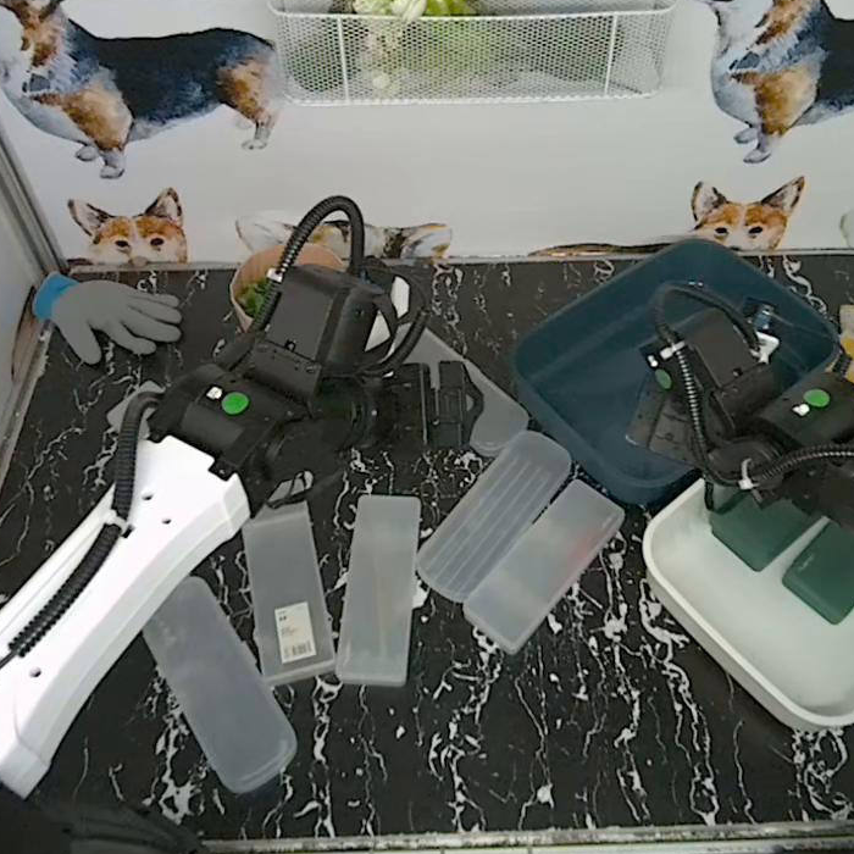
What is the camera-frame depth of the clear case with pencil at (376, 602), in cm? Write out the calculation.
Opposite edges: (369, 687), (384, 516)
Real span: about 17.6 cm
Span in the image = sqrt((384 - 369)^2 + (687 - 516)^2) = 172 px
Focal length: about 910 px
Depth = focal length * real span / span in the image = 910 * 17.6 / 172 = 93.1 cm
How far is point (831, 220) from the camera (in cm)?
125.7
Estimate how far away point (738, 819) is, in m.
0.801
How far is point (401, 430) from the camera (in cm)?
67.7
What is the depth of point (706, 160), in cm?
116.0
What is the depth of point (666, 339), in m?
0.630
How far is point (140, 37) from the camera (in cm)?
102.9
